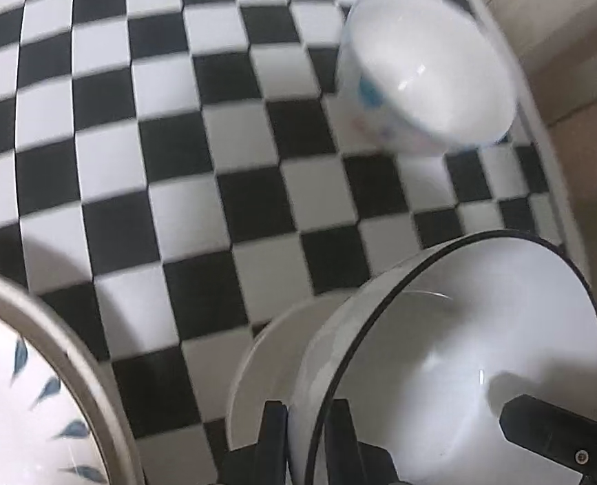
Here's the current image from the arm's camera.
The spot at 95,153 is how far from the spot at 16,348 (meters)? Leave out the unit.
0.119
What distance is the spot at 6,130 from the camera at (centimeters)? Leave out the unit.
21.3
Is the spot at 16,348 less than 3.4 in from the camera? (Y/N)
N
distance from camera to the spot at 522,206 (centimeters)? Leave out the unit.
30.9
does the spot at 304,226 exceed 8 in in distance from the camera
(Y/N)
Y
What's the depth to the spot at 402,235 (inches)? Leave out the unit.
10.6
